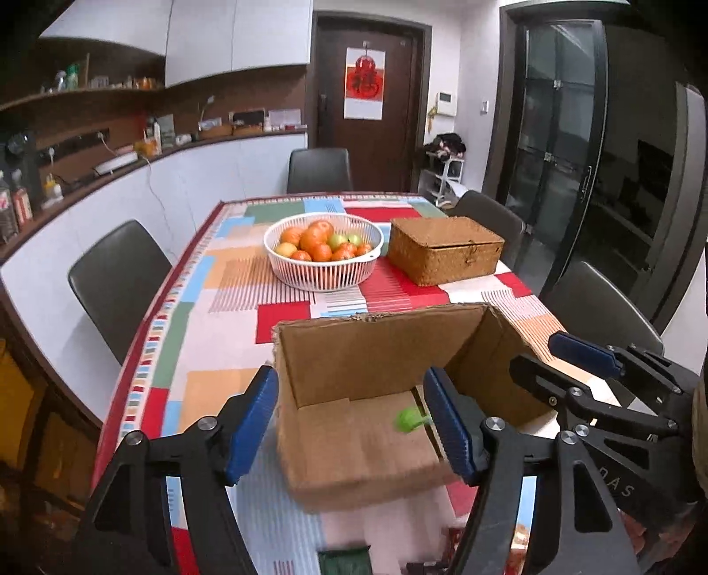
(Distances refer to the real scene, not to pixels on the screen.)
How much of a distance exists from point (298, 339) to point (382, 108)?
2.398m

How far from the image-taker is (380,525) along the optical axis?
21.5 centimetres

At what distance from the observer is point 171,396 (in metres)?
0.317

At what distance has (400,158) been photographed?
2.225 meters

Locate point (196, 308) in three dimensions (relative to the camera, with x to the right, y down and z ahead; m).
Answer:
(-0.300, 0.014, 0.469)

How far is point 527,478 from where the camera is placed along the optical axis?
0.785 feet

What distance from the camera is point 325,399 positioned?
32.3 centimetres

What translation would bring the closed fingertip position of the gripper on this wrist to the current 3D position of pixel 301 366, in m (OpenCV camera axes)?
(-0.051, 0.032, 0.141)

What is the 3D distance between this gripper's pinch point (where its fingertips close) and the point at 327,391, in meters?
0.197

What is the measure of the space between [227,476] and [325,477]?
0.239 m

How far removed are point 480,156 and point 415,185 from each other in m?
0.701

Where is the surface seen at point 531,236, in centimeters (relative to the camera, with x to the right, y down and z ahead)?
(118.0, -41.9, 145.9)

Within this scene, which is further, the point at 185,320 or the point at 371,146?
the point at 371,146

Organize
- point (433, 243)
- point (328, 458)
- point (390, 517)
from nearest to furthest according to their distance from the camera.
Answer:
point (390, 517), point (328, 458), point (433, 243)

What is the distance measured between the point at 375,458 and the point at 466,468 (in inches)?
9.72

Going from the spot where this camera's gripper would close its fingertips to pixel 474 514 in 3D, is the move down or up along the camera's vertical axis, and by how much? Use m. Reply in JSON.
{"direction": "down", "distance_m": 0.019}

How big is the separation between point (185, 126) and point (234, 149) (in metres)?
0.603

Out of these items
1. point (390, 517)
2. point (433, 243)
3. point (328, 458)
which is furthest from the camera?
point (433, 243)

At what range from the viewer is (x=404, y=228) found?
1.870 feet

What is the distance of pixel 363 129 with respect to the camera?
2013 mm

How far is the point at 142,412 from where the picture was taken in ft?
0.932

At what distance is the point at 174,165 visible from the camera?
1.308 metres

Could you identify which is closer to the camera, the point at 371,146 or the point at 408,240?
the point at 408,240

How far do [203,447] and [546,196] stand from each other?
1843 mm

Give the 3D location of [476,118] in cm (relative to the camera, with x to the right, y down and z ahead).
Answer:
(96.9, -140.7, 158.2)

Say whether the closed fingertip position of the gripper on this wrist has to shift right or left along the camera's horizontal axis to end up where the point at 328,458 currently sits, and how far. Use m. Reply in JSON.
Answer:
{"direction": "left", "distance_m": 0.025}

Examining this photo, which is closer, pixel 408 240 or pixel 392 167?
pixel 408 240
